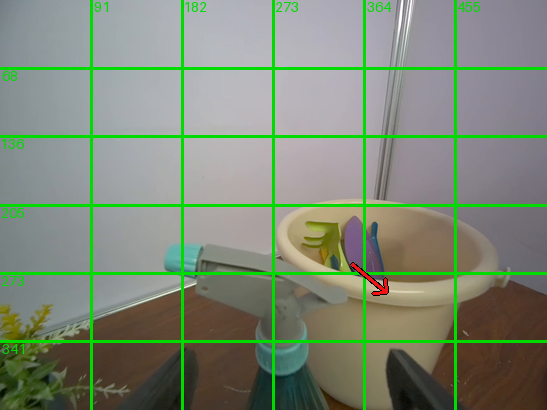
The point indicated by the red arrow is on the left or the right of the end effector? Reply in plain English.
Looks like right.
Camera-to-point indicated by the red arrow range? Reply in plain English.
Around 16.8 centimeters.
